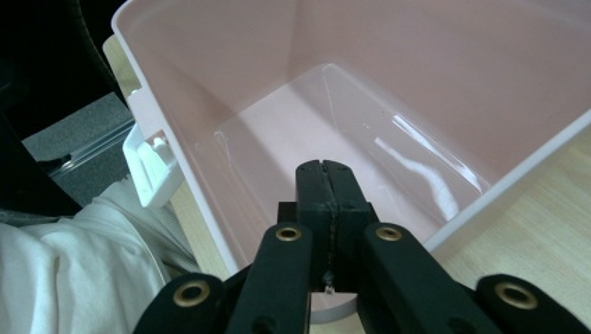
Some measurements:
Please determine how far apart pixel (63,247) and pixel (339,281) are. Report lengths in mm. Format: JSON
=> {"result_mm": 254}
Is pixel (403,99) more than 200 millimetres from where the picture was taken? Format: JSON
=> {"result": true}
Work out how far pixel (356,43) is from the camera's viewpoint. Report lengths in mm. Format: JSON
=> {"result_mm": 263}
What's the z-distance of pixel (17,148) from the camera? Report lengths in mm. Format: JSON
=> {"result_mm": 368}
